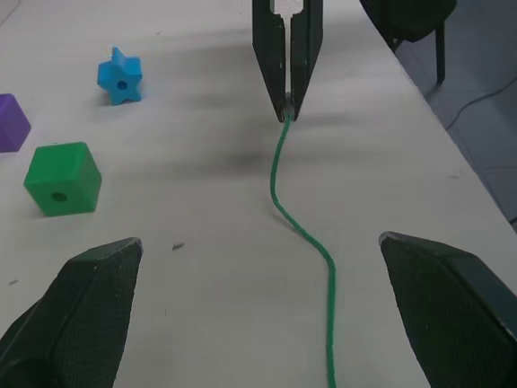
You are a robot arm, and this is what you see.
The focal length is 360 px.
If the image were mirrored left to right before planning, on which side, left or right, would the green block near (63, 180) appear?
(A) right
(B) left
A
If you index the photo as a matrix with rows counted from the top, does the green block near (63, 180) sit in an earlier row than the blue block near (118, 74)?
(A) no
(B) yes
A
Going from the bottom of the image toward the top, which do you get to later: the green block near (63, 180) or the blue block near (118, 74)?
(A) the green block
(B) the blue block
B
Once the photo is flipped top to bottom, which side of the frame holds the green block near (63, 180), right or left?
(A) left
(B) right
A
